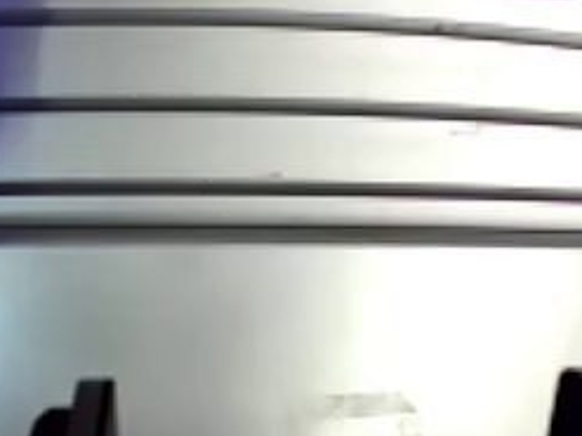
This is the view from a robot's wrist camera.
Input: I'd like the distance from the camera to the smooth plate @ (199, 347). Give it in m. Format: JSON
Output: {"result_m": 0.553}
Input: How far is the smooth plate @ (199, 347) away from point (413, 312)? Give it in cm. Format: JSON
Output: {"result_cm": 13.7}
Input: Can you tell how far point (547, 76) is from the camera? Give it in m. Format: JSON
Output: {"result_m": 0.529}
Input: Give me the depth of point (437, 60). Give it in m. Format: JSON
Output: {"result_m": 0.514}
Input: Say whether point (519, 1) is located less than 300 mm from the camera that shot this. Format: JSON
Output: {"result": false}
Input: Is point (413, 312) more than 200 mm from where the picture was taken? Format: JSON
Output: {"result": true}
